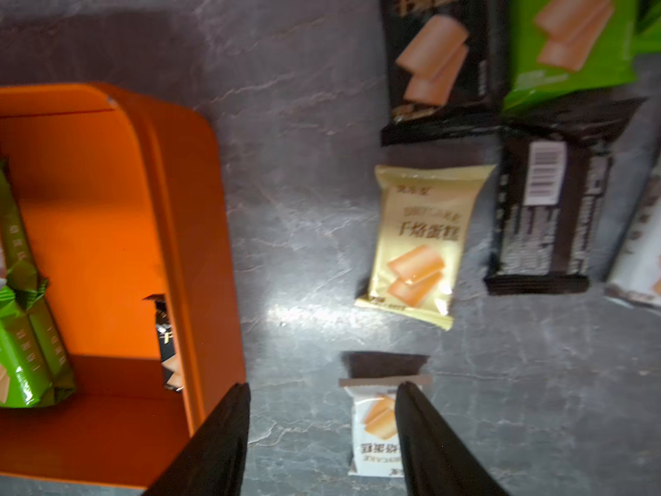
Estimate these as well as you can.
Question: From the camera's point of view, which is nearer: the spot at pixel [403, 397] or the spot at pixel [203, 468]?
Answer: spot at pixel [203, 468]

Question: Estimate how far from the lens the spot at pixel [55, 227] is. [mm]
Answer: 171

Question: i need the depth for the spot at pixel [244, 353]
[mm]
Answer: 189

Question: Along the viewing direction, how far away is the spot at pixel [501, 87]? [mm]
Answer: 136

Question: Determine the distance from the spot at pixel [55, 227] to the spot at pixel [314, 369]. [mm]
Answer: 189

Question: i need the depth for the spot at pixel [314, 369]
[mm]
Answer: 189

